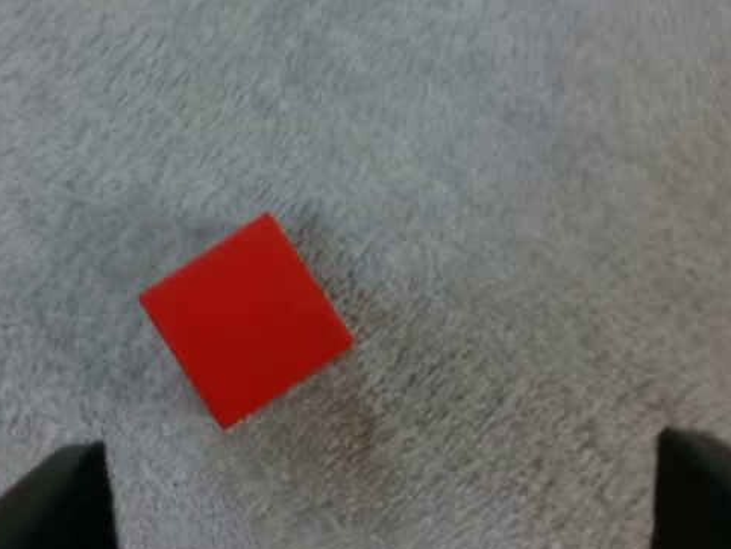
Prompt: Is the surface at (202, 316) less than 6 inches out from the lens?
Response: no

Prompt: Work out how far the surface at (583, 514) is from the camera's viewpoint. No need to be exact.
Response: around 11 inches

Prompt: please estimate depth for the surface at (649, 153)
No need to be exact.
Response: around 11 inches

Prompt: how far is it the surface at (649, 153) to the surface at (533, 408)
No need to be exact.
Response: around 3 inches

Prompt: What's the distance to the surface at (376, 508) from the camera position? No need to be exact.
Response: around 10 inches

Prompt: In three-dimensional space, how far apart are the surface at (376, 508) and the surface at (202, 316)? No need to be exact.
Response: around 3 inches

